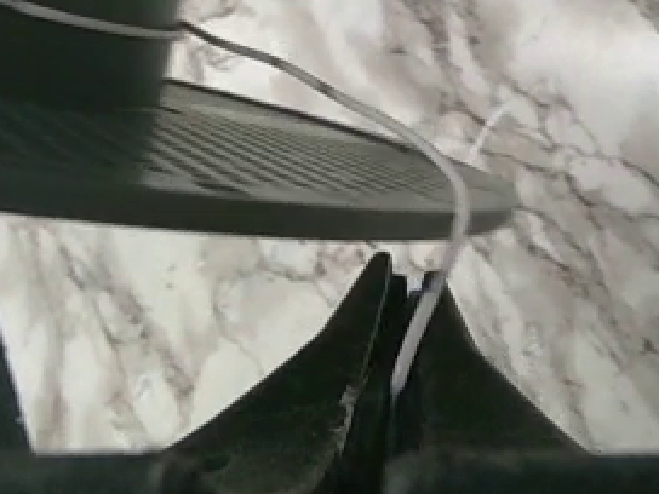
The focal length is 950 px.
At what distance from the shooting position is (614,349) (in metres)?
0.314

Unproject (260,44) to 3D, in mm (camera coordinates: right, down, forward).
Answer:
(-31, -93, 439)

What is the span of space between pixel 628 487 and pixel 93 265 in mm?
486

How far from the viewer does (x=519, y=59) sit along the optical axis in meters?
0.347

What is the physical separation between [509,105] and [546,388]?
0.343ft

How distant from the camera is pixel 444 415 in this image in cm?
8.9

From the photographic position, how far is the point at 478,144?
0.356 meters

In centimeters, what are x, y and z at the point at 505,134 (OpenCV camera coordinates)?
(6.6, -4.2, 34.9)

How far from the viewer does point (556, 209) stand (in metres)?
0.332

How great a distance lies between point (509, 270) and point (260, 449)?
27.0cm

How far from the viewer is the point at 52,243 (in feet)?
1.727

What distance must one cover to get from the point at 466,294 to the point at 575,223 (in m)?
0.051

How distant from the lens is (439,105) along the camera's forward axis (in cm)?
36.9

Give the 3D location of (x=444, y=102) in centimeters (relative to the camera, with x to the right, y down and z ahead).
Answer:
(4.5, -5.7, 36.9)

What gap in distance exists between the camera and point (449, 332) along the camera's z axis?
114mm

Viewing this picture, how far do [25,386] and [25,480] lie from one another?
0.517 meters

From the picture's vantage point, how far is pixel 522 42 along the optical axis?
0.347 metres

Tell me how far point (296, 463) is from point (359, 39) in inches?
13.33
